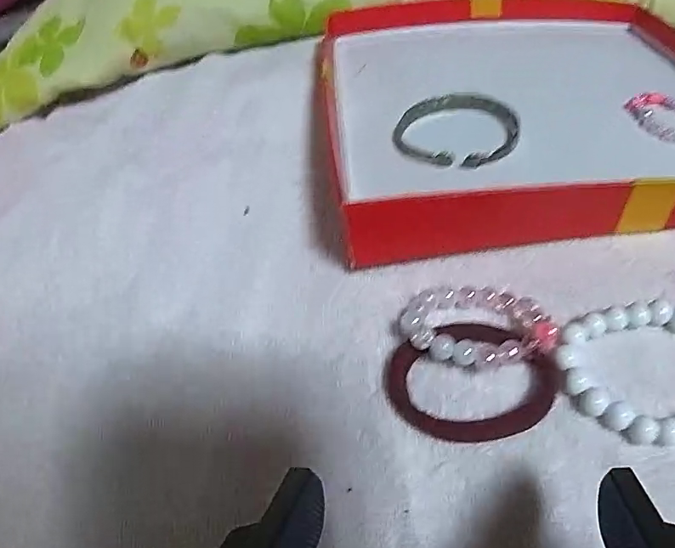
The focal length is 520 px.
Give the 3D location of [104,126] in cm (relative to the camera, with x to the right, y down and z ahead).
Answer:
(-18.8, -11.9, 37.2)

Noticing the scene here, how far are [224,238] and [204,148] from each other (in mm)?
93

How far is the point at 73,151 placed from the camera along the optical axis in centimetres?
35.2

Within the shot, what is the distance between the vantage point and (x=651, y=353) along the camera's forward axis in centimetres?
16.0

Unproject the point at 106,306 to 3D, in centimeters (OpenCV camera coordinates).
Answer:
(-10.7, 1.1, 22.3)

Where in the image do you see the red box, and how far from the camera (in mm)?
(594, 211), 190 mm

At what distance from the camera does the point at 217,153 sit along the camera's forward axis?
0.980ft

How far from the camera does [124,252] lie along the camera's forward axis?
24.8 cm

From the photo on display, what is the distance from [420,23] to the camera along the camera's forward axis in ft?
1.256

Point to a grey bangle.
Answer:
(456, 128)

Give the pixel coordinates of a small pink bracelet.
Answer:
[672,118]

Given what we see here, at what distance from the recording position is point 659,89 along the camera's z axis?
0.948 ft

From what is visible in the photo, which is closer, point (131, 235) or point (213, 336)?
point (213, 336)

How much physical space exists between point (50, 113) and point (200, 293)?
1.182 ft

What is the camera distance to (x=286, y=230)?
0.237 m

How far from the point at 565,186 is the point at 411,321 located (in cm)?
7.8

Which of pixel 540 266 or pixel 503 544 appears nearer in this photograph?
pixel 503 544

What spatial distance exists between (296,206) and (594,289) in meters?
0.141

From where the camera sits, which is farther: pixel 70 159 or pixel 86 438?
pixel 70 159

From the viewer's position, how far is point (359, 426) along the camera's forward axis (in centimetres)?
16.4
